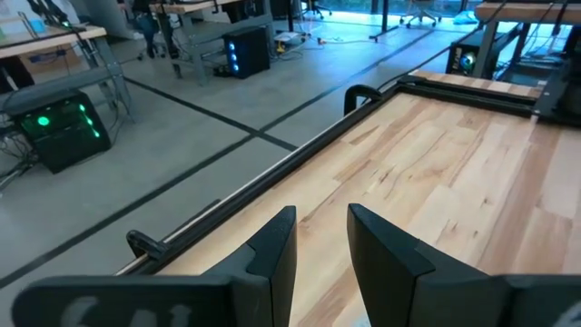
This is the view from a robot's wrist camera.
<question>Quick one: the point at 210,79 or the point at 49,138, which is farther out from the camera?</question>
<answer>The point at 210,79</answer>
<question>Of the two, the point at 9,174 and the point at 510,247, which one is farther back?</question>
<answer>The point at 9,174</answer>
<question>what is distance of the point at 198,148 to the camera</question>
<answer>2.32 m</answer>
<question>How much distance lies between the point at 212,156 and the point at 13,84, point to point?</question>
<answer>1.56 m</answer>
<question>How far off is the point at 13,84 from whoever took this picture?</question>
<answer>2.15 m</answer>
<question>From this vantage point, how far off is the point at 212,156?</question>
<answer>2.20 m</answer>
